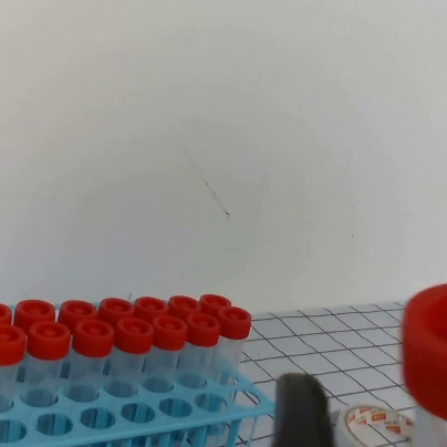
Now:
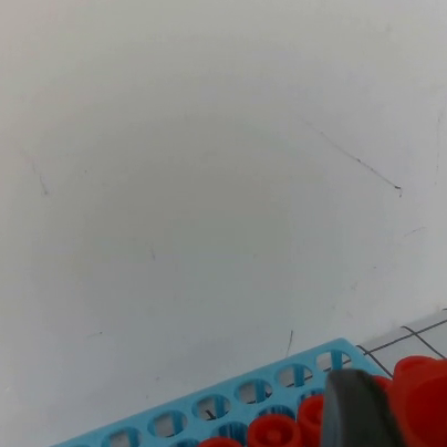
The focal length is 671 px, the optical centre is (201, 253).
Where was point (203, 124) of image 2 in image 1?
[113, 116]
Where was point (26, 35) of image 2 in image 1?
[20, 13]
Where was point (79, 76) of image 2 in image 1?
[44, 52]
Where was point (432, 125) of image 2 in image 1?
[259, 175]
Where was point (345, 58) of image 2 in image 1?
[215, 108]
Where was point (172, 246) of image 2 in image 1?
[67, 194]
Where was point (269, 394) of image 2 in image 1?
hidden
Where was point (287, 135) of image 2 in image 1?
[165, 145]
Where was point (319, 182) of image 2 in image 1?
[178, 186]
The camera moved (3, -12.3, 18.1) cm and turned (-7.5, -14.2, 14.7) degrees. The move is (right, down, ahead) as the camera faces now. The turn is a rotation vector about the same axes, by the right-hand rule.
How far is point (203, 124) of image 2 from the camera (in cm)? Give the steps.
Match in image 1: (113, 116)
Lens distortion: small
Without the rotation = (113, 116) rotated by (7.5, 14.2, -14.7) degrees = (234, 30)
Disparity in y = 30 - 124 = -94 px
Pixels from centre = 30 - 253 = -223 px
Depth = (focal length * move down - pixels from centre * move ahead) / disparity = (671 * (-12.3) - (-223) * 18.1) / (-94) = (-8253.3 - (-4036.3)) / (-94) = -4217 / (-94) = 44.9 cm
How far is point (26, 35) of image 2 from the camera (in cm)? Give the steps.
Match in image 1: (20, 13)
Lens distortion: small
Without the rotation = (20, 13) rotated by (7.5, 14.2, -14.7) degrees = (118, -43)
Disparity in x = 118 - 26 = 92 px
Pixels from centre = 118 - 201 = -83 px
Depth = (focal length * move right - pixels from centre * move ahead) / disparity = (671 * 3 - (-83) * 18.1) / 92 = (2013 - (-1502.3)) / 92 = 3515.3 / 92 = 38.2 cm
